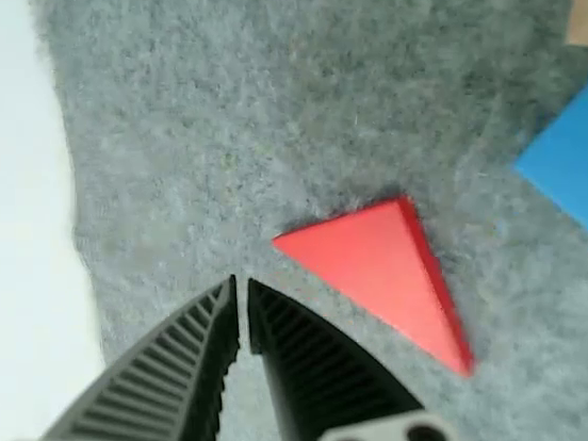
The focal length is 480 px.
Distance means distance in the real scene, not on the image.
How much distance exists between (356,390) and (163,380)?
0.035 metres

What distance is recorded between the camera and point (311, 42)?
160 mm

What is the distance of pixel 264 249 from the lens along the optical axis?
20.3cm

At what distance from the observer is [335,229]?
0.577ft

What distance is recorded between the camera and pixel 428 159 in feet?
0.487

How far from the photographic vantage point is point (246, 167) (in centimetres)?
19.5

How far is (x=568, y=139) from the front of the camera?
127 mm

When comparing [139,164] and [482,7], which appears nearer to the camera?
[482,7]

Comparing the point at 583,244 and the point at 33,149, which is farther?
the point at 33,149

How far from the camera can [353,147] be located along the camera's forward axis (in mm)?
162

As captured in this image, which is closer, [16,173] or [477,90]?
[477,90]

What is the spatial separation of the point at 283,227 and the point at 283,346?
0.315 feet

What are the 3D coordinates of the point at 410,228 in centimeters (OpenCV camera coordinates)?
(3.8, 0.3, 16.0)

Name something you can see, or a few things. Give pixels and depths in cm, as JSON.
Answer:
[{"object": "red triangle", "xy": [385, 271], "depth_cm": 17.0}]

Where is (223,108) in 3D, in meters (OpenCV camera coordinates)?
(-0.029, -0.045, 0.194)

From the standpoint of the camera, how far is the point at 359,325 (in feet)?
0.612

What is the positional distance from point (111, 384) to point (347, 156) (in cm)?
10.6
